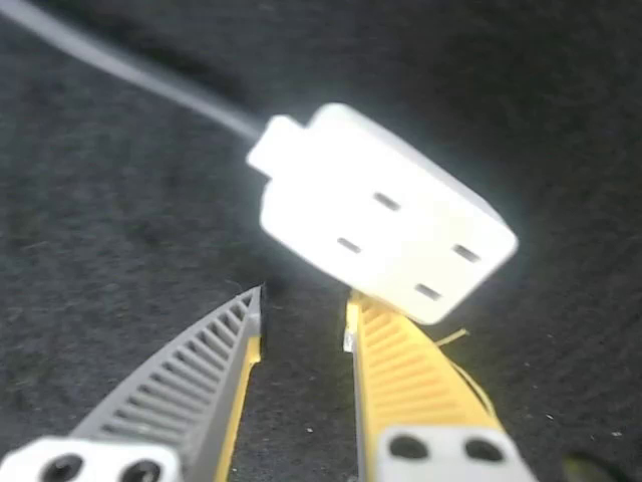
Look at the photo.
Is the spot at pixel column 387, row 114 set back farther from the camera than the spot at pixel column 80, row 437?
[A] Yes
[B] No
A
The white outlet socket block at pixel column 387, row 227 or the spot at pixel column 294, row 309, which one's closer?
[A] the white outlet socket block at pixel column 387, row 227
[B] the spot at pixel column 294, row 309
A
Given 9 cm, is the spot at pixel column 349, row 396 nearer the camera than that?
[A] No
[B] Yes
A
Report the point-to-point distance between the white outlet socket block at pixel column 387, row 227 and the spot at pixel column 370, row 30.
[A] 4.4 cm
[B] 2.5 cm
A
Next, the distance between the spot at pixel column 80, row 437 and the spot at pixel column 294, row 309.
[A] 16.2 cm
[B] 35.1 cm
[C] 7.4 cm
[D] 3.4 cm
C
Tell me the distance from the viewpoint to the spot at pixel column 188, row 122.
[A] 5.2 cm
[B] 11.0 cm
B
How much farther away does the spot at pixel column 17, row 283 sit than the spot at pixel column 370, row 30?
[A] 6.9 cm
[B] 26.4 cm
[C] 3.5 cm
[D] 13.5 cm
C
